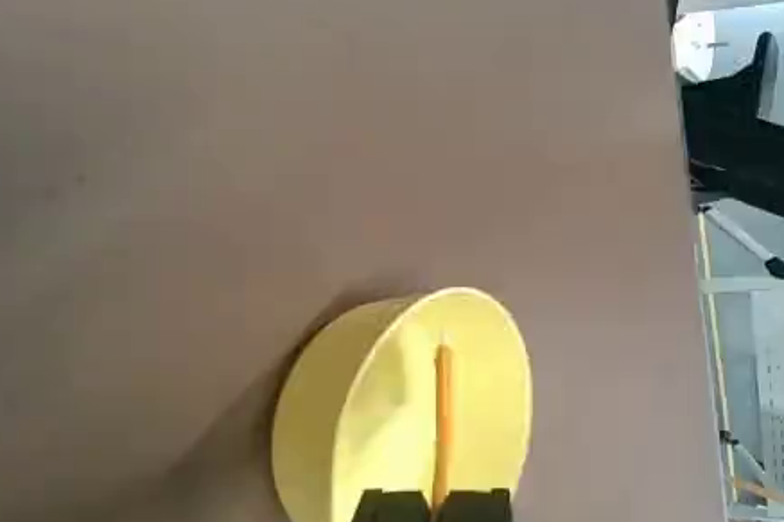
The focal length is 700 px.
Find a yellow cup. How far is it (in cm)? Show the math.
Location: (370, 409)
Opposite edges: (269, 459), (530, 366)
Apparent size = sqrt((530 - 269)^2 + (459 - 366)^2) = 277 px
True size ≈ 11.4 cm
Distance from the camera = focal length * true size / apparent size = 700 * 11.4 / 277 = 28.8 cm
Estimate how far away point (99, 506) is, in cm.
20.1
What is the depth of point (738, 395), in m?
2.932
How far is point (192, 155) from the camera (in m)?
0.213
